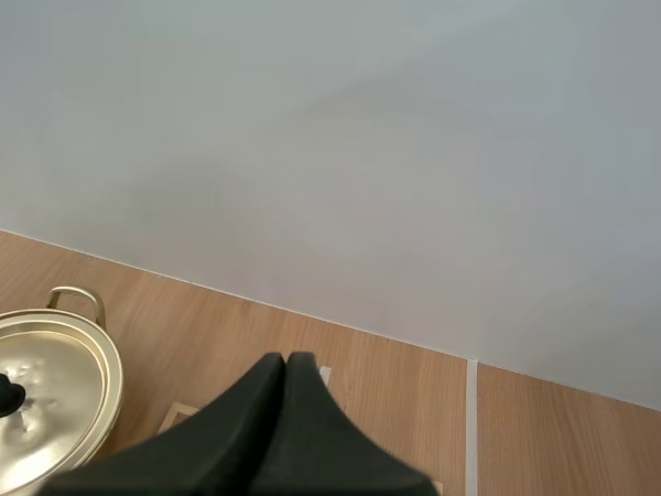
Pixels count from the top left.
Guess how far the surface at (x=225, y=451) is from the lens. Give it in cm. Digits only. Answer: 6.2
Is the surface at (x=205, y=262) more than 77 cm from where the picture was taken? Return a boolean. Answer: False
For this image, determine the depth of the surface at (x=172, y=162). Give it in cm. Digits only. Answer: 39.2
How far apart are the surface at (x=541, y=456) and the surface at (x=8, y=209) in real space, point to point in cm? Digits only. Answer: 65.8
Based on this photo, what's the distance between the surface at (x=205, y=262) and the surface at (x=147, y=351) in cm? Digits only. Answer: 11.3
